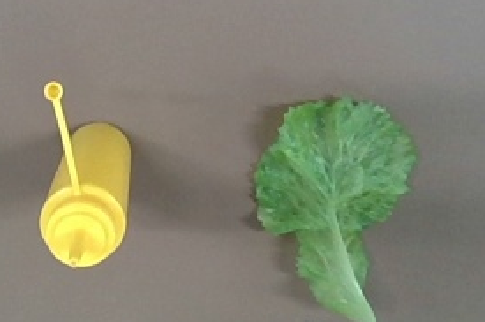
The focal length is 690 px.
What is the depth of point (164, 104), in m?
0.506
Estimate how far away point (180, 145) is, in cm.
51.3
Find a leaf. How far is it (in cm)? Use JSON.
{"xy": [334, 190], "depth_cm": 50.0}
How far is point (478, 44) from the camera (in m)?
0.499
